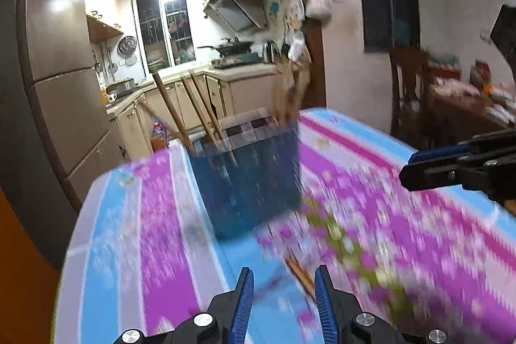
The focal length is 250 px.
Q: Is the blue perforated utensil holder at pixel x=249, y=191 more than 200 mm in width? Reply YES or NO.
A: NO.
Q: Which object lies further away from the lens, the chopstick at pixel x=187, y=142 or the blue perforated utensil holder at pixel x=249, y=191? Reply in plain English.
A: In terms of distance to the camera, between the chopstick at pixel x=187, y=142 and the blue perforated utensil holder at pixel x=249, y=191 the larger belongs to the blue perforated utensil holder.
Q: Distance, the blue perforated utensil holder at pixel x=249, y=191 to the chopstick at pixel x=187, y=142? Reply in plain English.
A: The blue perforated utensil holder at pixel x=249, y=191 and the chopstick at pixel x=187, y=142 sit about 98 mm from each other.
